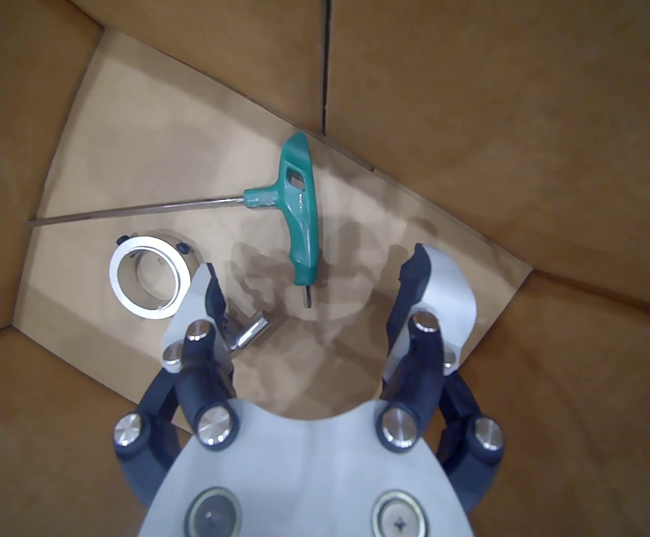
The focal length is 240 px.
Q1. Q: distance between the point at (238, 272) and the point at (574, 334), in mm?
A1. 170 millimeters.

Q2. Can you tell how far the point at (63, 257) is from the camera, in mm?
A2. 148 millimeters.

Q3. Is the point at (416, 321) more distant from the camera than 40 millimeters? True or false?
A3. True.

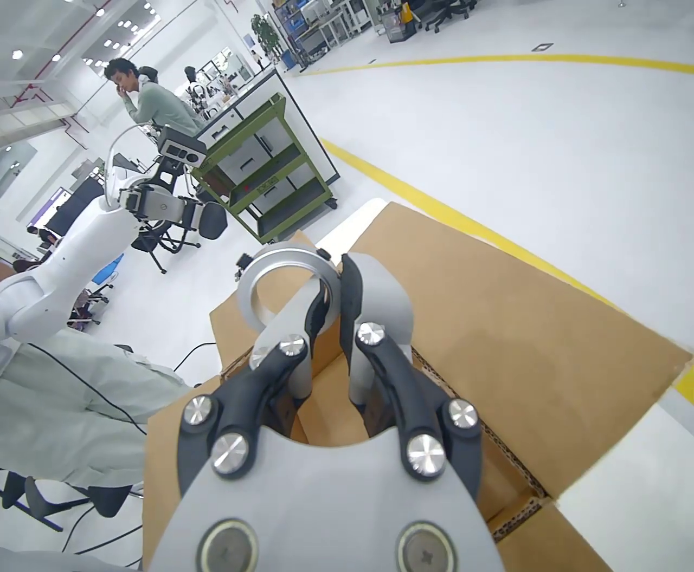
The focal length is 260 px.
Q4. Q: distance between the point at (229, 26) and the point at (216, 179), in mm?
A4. 5307 millimeters.

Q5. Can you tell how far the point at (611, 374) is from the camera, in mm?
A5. 140 millimeters.

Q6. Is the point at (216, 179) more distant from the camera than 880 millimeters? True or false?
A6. True.

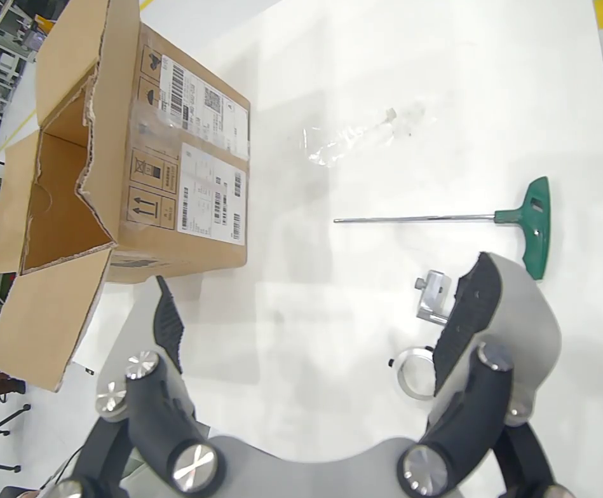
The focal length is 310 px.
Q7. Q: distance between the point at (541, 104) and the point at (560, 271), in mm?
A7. 135 millimeters.

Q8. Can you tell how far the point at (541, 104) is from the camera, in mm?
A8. 223 millimeters.

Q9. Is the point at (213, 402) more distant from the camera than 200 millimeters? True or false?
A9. True.

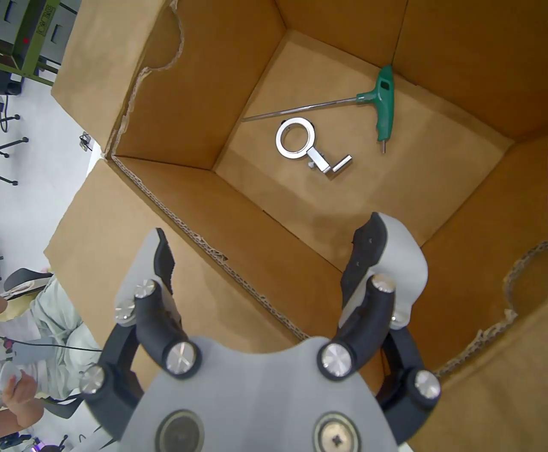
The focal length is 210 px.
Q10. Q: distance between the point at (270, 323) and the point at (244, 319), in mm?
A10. 19 millimeters.

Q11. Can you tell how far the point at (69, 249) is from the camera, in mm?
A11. 200 millimeters.

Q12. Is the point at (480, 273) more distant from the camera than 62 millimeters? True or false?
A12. True.

